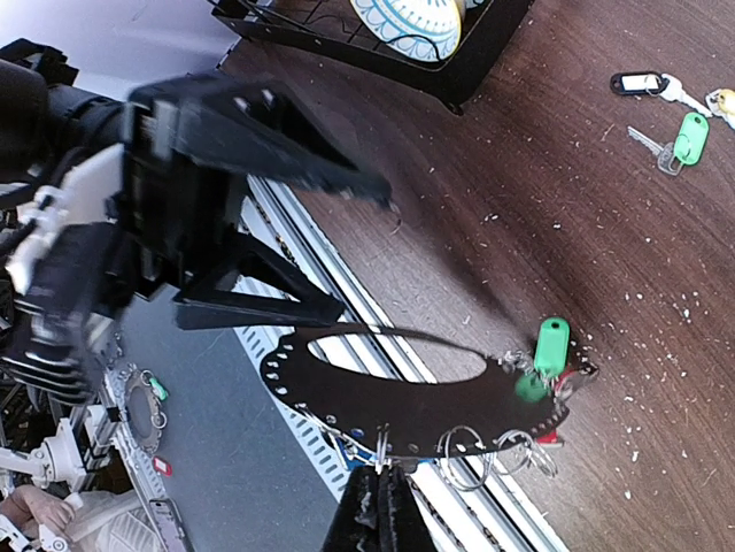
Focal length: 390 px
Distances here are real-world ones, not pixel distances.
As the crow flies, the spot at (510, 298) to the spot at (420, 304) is 7.5 centimeters.
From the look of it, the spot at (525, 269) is 28.2 centimeters from the camera.
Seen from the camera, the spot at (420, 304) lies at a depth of 32.2 centimeters.
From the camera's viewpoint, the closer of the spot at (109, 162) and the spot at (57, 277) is the spot at (57, 277).
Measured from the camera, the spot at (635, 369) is 23.4 centimeters away.
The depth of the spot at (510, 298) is 28.6 centimeters.
